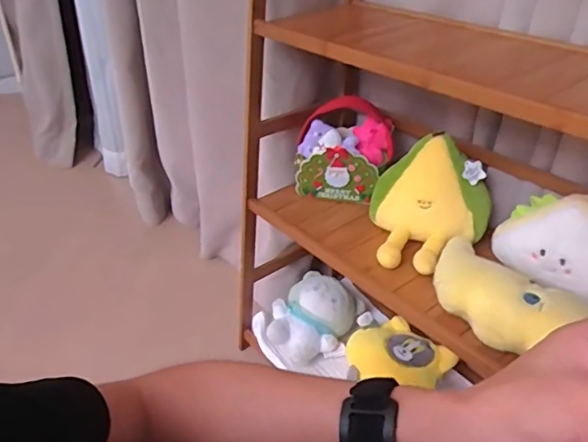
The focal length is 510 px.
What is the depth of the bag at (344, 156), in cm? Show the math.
Edge pixels: (345, 95), (345, 201)
True size: about 20.7 cm
Apparent size = 201 - 95 = 106 px
Depth = focal length * true size / apparent size = 510 * 20.7 / 106 = 99.6 cm
